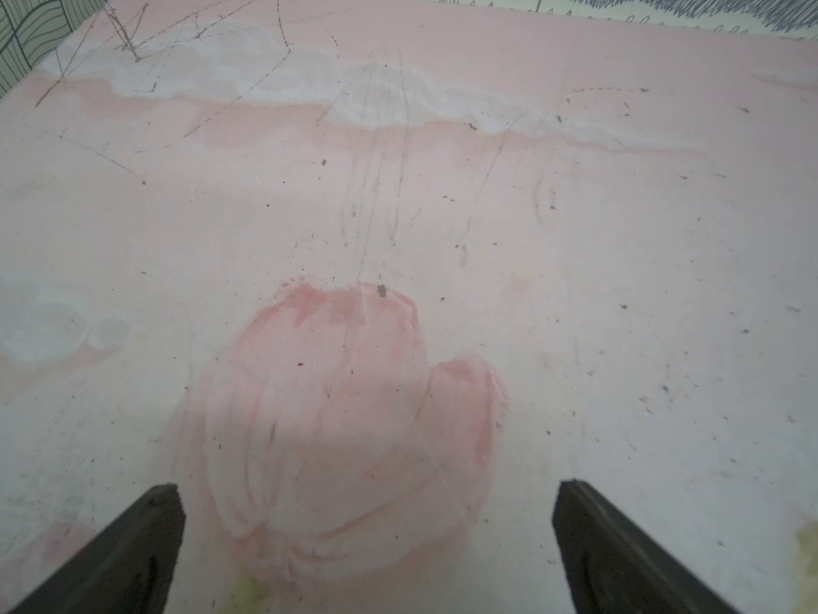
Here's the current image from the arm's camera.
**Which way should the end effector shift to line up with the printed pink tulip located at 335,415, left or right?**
Left

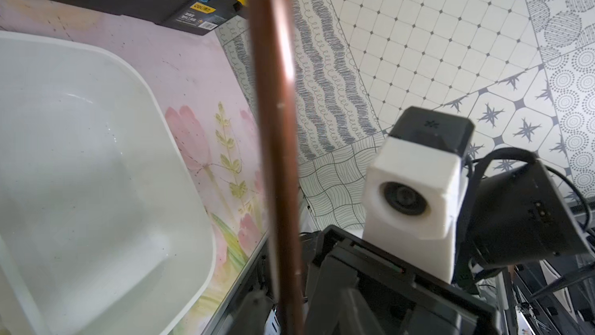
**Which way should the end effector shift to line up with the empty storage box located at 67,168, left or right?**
Left

